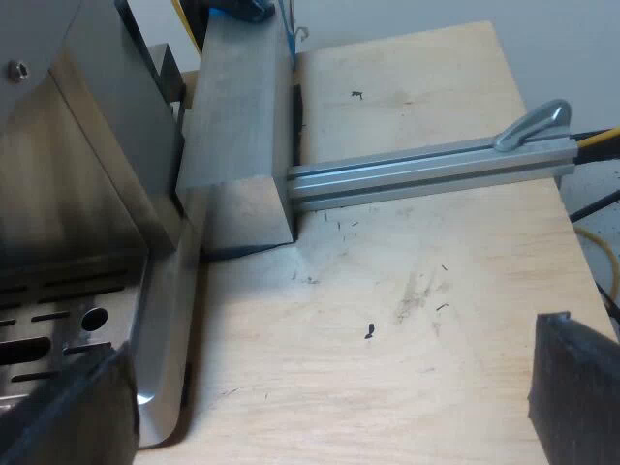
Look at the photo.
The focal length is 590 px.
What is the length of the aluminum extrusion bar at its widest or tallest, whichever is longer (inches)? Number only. 9.4
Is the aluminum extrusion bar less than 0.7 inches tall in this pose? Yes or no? No.
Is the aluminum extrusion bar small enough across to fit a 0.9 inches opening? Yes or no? No.
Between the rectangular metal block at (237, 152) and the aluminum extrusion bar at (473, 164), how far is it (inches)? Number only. 7.6
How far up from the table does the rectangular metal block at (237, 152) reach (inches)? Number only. 3.1
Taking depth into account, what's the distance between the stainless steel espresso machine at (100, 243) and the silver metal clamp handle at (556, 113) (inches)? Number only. 15.0
